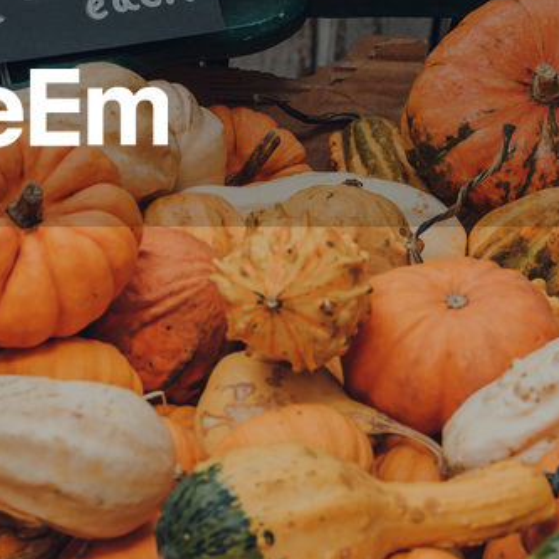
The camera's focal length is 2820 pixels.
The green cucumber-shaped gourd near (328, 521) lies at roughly 1.09 m from the camera.
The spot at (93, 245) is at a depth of 1.21 m.
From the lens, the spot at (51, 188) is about 1.26 m away.
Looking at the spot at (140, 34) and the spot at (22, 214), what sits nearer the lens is the spot at (22, 214).
